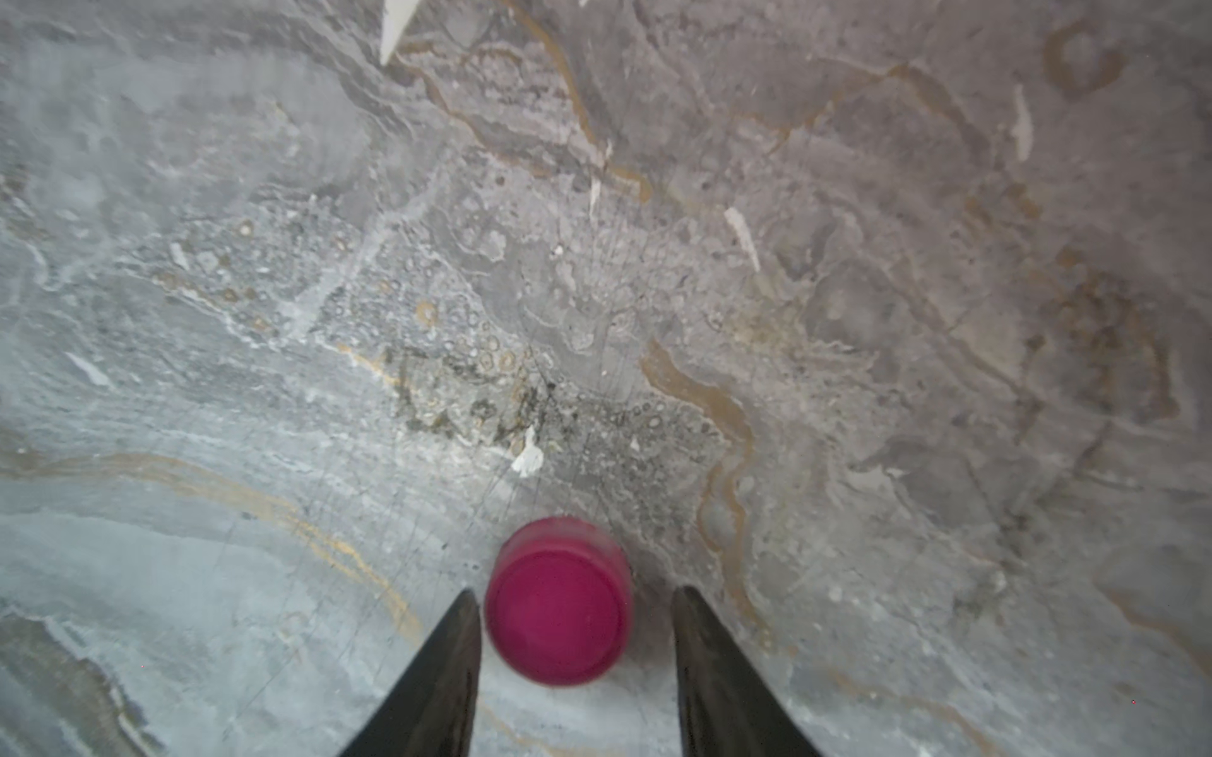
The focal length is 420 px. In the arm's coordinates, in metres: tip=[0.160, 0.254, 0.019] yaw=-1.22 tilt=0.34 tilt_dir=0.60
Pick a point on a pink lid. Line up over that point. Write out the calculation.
Pink lid: pixel (557, 606)
Going straight down, the gripper lands at: (584, 614)
Error right in the picture ≈ -0.004 m
Error up in the picture ≈ 0.010 m
Picture right, in the arm's axes = (cos(yaw), sin(yaw)) = (cos(-1.22), sin(-1.22)) = (0.344, -0.939)
Picture up, in the arm's axes = (-sin(yaw), cos(yaw)) = (0.939, 0.344)
Move = error right × picture right + error up × picture up = -0.004 × (0.344, -0.939) + 0.010 × (0.939, 0.344) = (0.008, 0.007) m
Target = tip + move = (0.160, 0.254) + (0.008, 0.007) = (0.168, 0.261) m
Distance to move = √(0.008² + 0.007²) = 0.011 m
Lined up before the move (within 0.02 m)? 0.011 < 0.02, so yes
